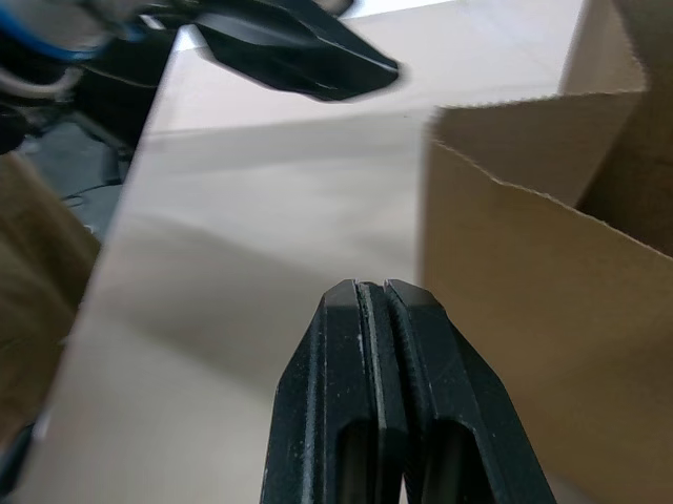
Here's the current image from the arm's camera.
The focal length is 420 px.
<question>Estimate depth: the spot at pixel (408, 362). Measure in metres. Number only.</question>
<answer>0.063</answer>
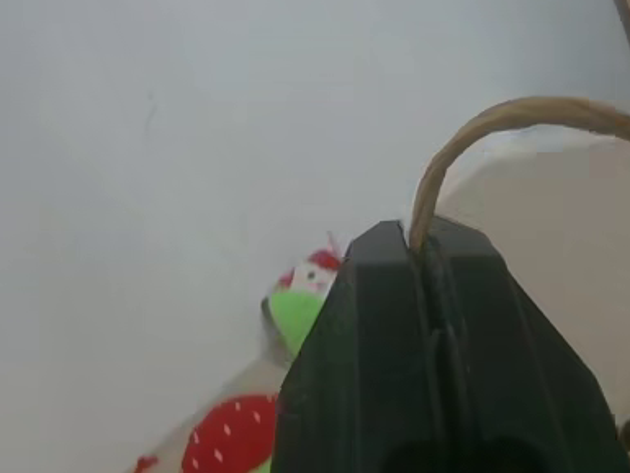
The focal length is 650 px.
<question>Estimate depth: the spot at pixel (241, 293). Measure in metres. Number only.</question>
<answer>0.661</answer>
